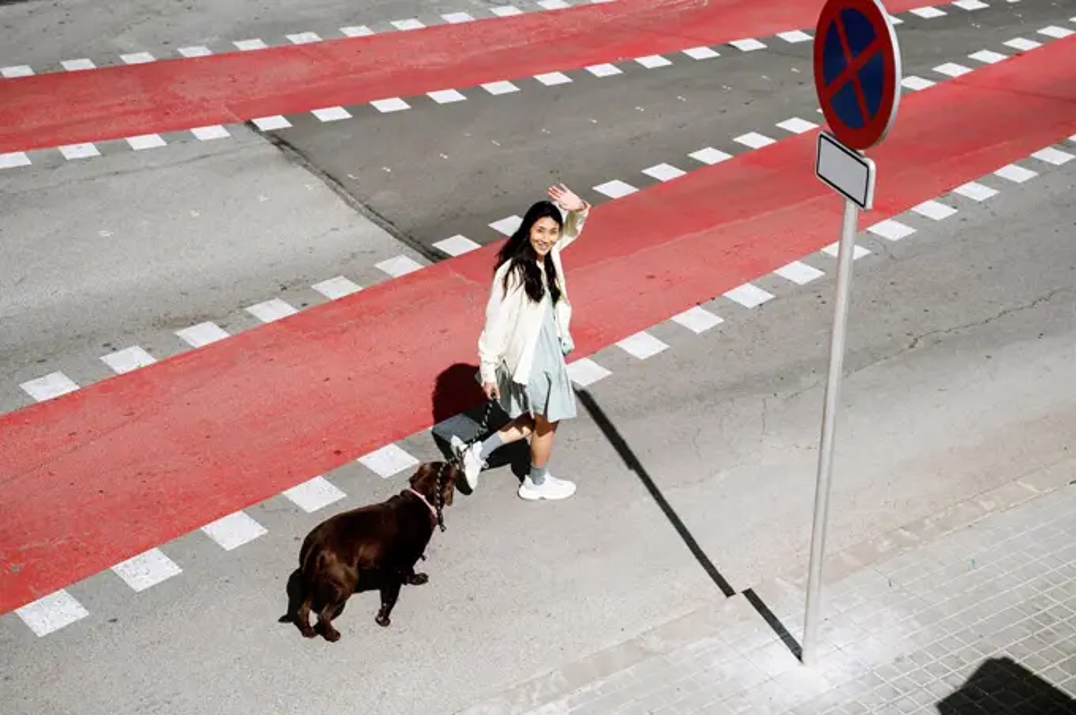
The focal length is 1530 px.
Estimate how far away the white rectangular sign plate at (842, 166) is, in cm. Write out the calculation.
Endpoints: (819, 132), (871, 208)
Physical span: about 40.6 cm
Span in the image = sqrt((871 - 819)^2 + (208 - 132)^2) = 92 px
Depth = focal length * physical span / span in the image = 1530 * 40.6 / 92 = 675.2 cm
